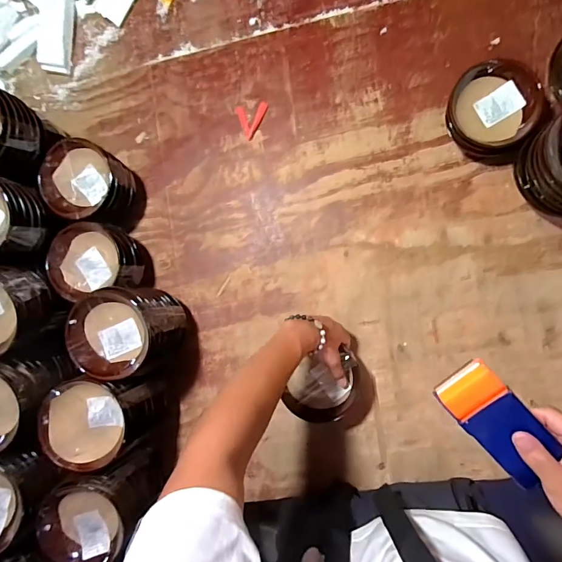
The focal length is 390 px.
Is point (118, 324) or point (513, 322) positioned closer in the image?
point (118, 324)

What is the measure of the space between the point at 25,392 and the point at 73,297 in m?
0.175

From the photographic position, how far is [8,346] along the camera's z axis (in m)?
0.609

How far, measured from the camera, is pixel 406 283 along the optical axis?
0.738 m

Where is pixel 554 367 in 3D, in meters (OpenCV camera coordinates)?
(0.491, 0.155, 0.702)

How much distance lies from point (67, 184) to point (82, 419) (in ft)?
1.348

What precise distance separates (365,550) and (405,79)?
774 millimetres

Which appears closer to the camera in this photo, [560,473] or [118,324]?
[560,473]

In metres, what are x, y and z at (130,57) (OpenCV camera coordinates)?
(-0.317, -0.472, 0.826)

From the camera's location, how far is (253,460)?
77.8 centimetres

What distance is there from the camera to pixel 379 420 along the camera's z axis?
29.12 inches

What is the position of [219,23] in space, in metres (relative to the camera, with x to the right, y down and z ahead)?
(-0.126, -0.525, 0.799)

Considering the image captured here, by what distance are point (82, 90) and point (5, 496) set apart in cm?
78.1

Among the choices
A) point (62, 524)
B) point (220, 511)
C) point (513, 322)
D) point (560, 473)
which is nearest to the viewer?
point (220, 511)

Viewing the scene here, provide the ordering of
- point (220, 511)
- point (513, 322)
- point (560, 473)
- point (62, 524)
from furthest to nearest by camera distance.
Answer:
1. point (513, 322)
2. point (62, 524)
3. point (560, 473)
4. point (220, 511)

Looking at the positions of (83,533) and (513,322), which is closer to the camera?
(83,533)

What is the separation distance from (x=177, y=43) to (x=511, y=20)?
2.113 ft

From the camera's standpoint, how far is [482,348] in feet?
2.395

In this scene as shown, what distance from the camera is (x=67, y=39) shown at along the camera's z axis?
828 millimetres

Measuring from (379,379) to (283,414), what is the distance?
203mm

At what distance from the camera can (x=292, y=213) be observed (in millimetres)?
766

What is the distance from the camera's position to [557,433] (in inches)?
15.26

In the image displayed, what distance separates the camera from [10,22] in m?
0.851
